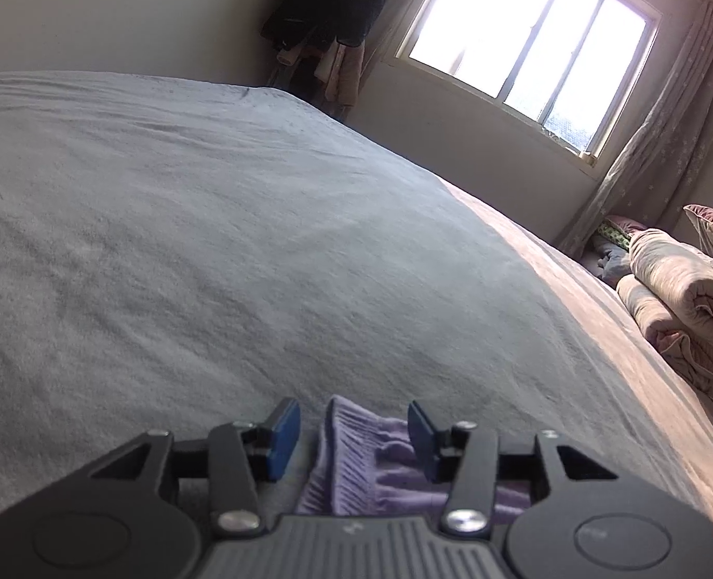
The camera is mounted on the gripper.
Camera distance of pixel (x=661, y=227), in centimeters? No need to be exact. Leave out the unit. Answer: 183
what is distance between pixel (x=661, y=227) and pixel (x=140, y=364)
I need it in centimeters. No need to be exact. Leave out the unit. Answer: 263
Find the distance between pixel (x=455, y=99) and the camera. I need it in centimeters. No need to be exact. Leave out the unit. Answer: 207
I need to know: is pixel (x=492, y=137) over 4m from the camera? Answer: no
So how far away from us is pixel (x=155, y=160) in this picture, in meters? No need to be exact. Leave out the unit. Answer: 0.33
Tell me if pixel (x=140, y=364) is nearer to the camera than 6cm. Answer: no
